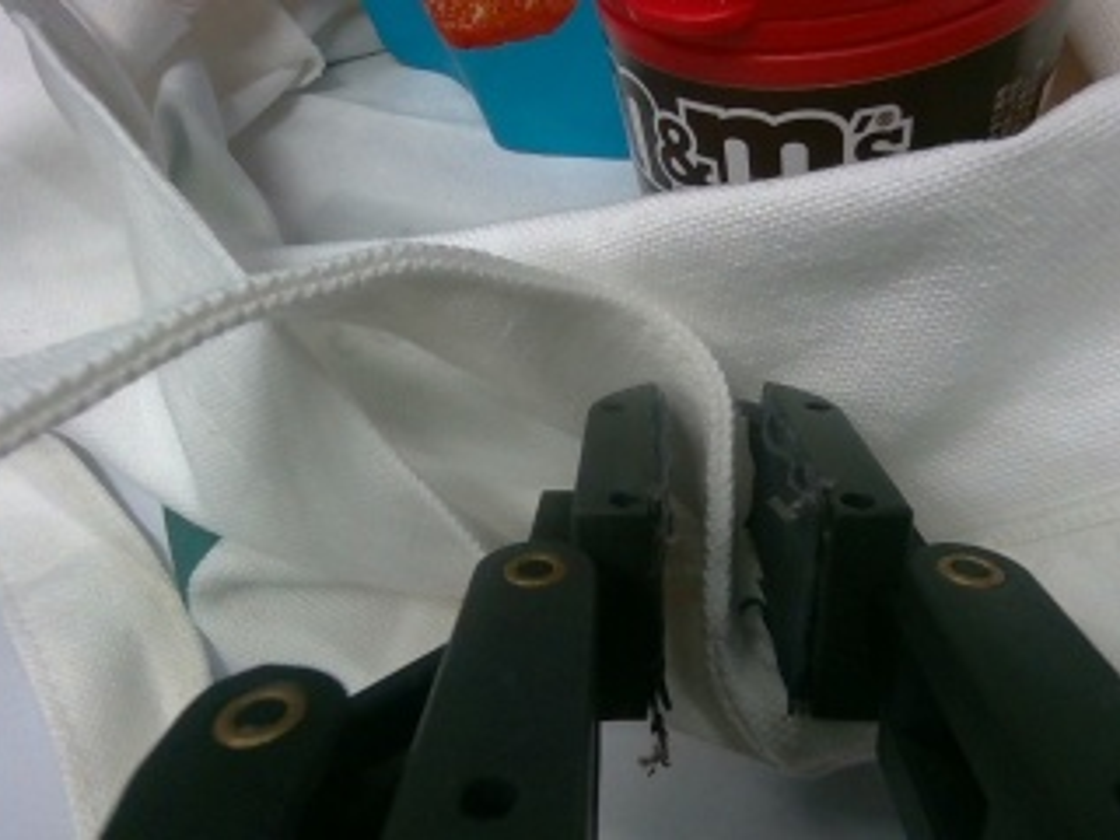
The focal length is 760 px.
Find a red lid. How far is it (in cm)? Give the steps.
Pixel: (722, 43)
Edges: (614, 43), (985, 43)
Size in pixels = 985 - 614 = 371 px
Actual size ≈ 4.4 cm
Depth = focal length * actual size / size in pixels = 760 * 4.4 / 371 = 9.0 cm
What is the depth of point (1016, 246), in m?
0.101
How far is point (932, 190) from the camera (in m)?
0.095
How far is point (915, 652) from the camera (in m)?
0.066
